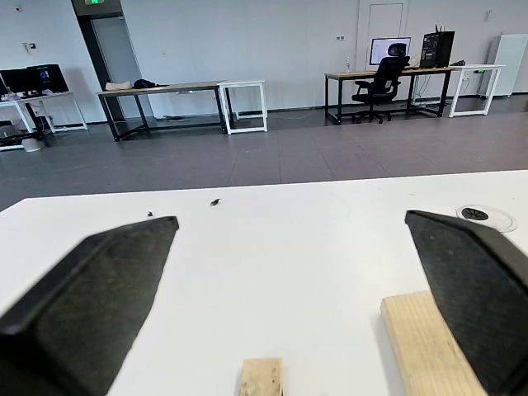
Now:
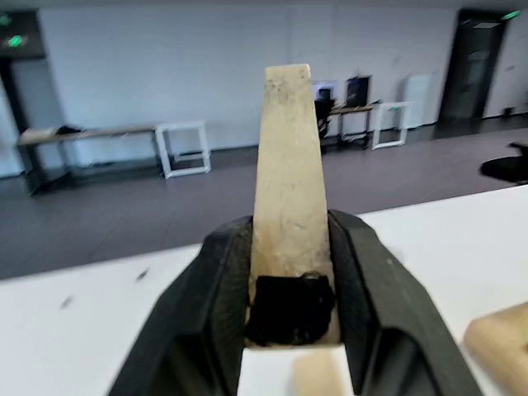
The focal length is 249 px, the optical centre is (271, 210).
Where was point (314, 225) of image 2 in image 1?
moved
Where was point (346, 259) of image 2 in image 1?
on the gripper
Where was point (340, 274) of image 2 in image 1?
on the gripper
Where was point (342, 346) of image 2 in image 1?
on the gripper
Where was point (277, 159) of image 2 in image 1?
moved
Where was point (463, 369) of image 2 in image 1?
on the gripper
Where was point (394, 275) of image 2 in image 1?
on the gripper
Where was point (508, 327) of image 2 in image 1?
out of view
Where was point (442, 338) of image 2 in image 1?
on the gripper
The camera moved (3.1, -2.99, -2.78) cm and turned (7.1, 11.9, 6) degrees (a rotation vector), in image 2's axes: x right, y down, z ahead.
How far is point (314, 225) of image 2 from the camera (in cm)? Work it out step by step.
Match in image 1: it moved, so can't triangulate
Depth by eye ≈ 8.7 cm
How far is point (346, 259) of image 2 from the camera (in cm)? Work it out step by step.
Match in image 1: it moves with the camera, so can't triangulate
Depth by eye ≈ 6.7 cm
